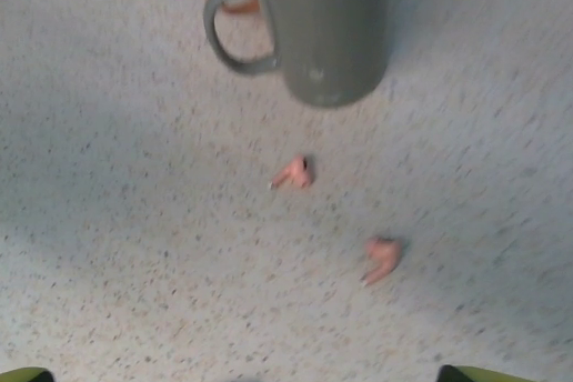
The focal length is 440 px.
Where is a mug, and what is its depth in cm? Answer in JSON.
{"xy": [322, 3], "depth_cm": 23.3}
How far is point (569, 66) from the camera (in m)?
0.283
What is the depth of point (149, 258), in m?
0.322
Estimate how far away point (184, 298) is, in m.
0.302
